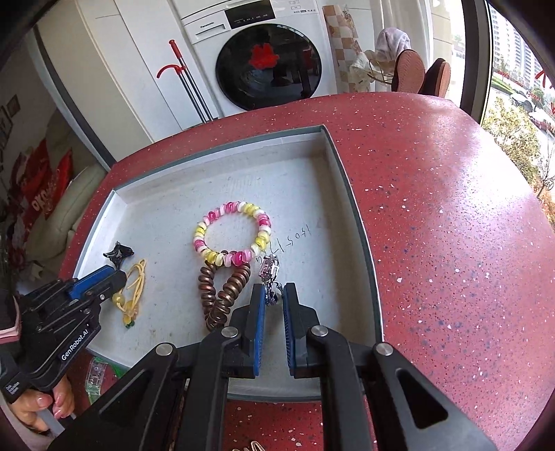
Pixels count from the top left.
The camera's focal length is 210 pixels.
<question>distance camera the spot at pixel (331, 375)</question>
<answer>about 5.4 centimetres</answer>
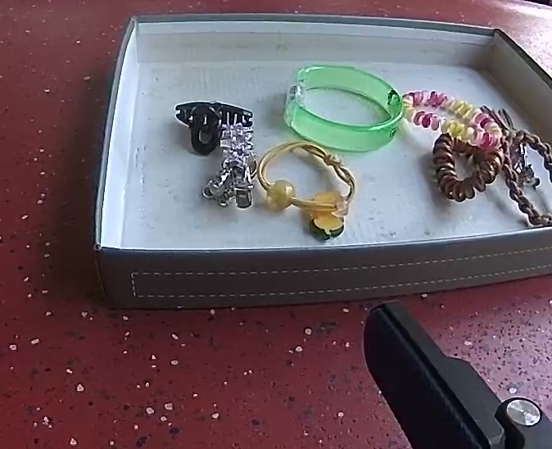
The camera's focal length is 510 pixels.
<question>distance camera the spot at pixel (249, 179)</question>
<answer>about 24.1 centimetres</answer>
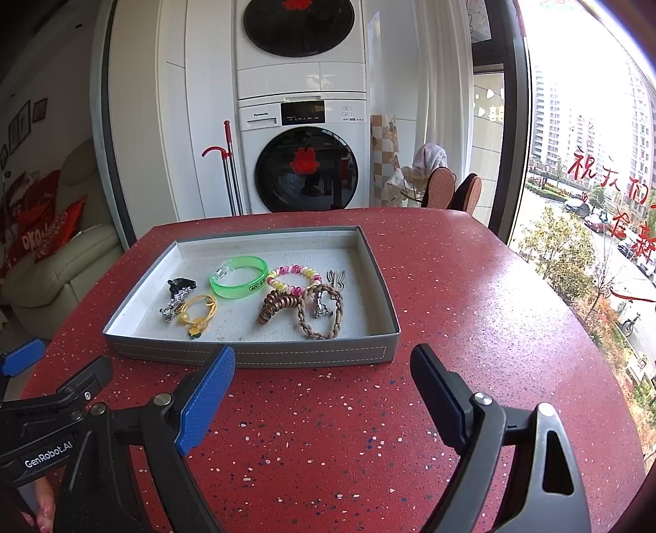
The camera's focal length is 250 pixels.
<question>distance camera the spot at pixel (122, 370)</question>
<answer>about 18.9 centimetres</answer>
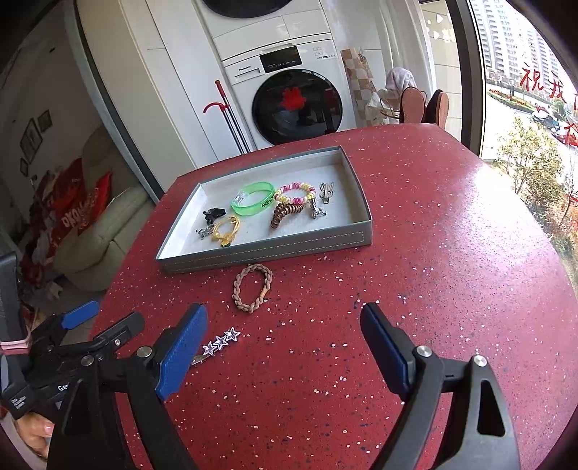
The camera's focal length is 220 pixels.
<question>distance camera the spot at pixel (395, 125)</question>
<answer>about 43.8 centimetres</answer>
